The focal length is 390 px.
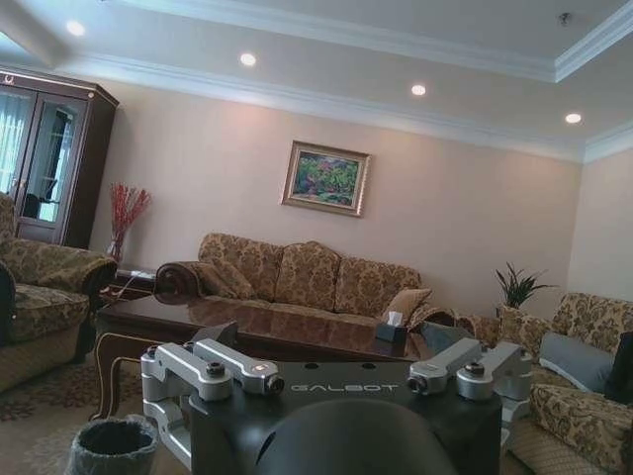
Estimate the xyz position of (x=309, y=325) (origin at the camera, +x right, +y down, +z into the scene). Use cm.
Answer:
(-1.3, 46.4, 211.4)

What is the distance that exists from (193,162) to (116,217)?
0.88 metres

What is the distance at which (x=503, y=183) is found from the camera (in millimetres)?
3891

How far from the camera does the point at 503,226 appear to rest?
3865mm

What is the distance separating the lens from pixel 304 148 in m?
3.84

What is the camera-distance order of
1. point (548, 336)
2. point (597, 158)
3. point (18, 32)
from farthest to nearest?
point (597, 158)
point (18, 32)
point (548, 336)

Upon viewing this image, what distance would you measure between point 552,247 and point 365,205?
193.8 centimetres

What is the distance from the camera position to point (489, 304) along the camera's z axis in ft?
12.51

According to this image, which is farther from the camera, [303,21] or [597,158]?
[597,158]

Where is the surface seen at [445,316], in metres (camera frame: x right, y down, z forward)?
(0.972, 0.552, 2.802)

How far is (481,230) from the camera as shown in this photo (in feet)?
12.65

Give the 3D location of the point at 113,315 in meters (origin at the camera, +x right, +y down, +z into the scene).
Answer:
(-0.826, 0.313, 1.606)

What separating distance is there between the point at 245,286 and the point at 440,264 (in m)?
1.95

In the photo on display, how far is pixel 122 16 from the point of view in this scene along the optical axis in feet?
10.11

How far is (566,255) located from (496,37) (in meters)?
2.33

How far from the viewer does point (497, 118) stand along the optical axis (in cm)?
374.9

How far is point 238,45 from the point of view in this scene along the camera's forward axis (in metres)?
3.22

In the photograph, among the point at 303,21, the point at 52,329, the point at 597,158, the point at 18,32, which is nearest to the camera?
the point at 52,329

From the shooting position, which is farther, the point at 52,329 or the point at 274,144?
the point at 274,144

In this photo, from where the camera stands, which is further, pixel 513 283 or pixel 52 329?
pixel 513 283

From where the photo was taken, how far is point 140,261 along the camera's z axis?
3751 mm

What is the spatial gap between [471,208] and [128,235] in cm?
339.6

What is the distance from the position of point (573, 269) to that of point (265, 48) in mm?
3597
